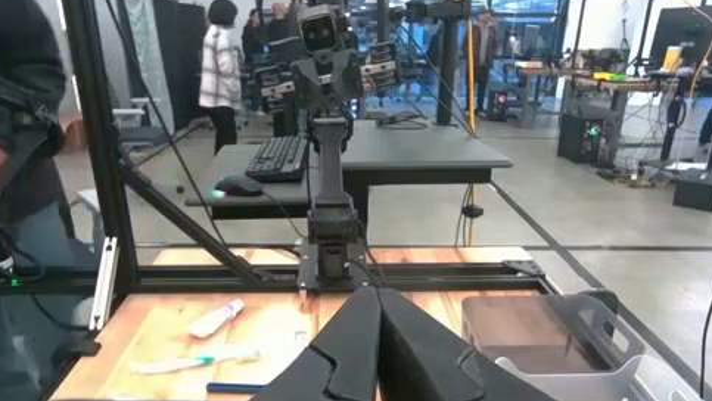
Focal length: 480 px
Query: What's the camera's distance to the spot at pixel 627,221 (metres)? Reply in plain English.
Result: Its depth is about 3.51 m.
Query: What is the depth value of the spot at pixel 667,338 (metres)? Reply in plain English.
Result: That's 2.15 m.
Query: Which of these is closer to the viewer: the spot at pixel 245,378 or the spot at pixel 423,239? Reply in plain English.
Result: Pretty sure it's the spot at pixel 245,378.
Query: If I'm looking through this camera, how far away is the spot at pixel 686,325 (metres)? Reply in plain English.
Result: Somewhere near 2.26 m.
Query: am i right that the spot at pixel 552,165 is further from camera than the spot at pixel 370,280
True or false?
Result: true
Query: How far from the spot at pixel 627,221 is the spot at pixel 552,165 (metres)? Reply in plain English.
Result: Roughly 1.47 m.
